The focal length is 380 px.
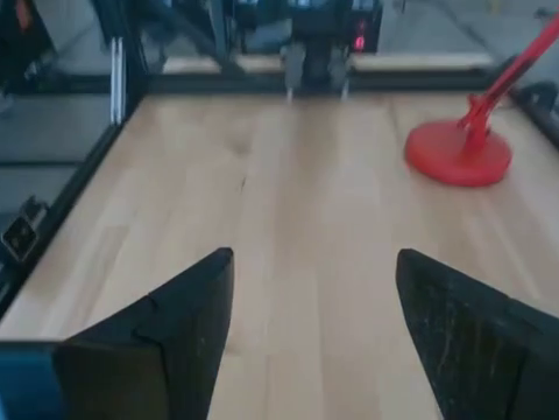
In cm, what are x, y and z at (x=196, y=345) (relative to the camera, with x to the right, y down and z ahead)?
(-1.7, 2.8, 7.8)

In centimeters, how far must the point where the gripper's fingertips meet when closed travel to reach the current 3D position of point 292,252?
33.6

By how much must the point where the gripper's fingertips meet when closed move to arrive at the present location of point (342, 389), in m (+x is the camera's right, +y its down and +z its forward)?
(0.044, 0.134, 0.212)

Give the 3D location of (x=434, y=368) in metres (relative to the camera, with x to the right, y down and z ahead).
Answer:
(0.036, 0.036, 0.086)

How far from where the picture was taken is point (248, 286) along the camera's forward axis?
16.05 inches

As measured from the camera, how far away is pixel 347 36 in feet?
2.223

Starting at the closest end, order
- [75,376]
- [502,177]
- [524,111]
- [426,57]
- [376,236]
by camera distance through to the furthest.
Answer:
[75,376]
[376,236]
[502,177]
[524,111]
[426,57]

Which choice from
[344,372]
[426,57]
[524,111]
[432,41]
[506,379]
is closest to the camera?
[506,379]

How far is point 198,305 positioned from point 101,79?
83.3cm

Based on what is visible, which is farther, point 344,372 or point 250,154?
point 250,154

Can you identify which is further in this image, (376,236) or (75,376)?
(376,236)

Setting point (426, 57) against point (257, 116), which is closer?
point (257, 116)

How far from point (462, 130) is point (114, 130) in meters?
0.574

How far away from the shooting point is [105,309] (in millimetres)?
392

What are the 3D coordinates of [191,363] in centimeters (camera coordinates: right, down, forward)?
(-1.8, 3.1, 7.5)

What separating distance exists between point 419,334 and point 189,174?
1.651 feet

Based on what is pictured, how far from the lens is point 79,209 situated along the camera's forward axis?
0.509 metres

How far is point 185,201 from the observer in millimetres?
516

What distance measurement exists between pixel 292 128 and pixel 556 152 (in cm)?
41.1

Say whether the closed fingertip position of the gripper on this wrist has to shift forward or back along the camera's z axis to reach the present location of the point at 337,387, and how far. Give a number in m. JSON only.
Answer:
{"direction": "forward", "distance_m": 0.213}

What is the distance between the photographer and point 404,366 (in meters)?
0.334

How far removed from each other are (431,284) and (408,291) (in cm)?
1.4

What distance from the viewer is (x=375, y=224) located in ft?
1.554

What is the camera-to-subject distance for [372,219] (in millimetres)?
479

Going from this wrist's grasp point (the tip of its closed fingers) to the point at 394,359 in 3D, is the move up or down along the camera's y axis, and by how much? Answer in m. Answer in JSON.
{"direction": "down", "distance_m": 0.116}

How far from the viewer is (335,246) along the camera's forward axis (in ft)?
1.470

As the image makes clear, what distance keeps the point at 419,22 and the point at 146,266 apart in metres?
3.769
